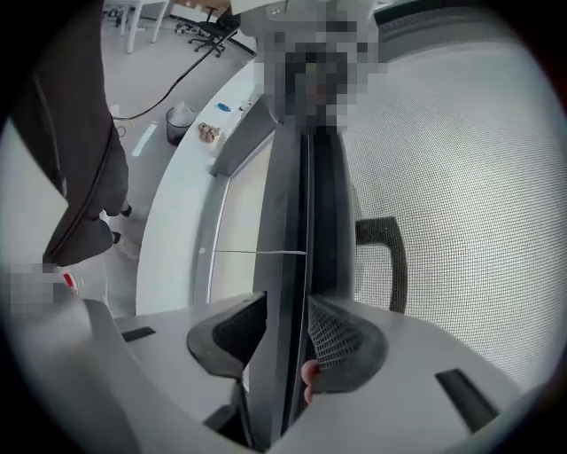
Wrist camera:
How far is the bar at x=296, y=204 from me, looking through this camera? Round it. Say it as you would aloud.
twelve centimetres
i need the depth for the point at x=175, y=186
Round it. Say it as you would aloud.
fifty-eight centimetres
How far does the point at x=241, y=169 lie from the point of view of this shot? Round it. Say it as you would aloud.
sixty-seven centimetres
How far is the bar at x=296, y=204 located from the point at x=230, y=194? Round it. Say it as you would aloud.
sixty-five centimetres
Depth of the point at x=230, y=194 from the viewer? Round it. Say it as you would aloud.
sixty-seven centimetres
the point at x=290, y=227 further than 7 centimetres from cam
yes
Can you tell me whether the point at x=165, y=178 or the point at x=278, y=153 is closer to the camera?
the point at x=278, y=153
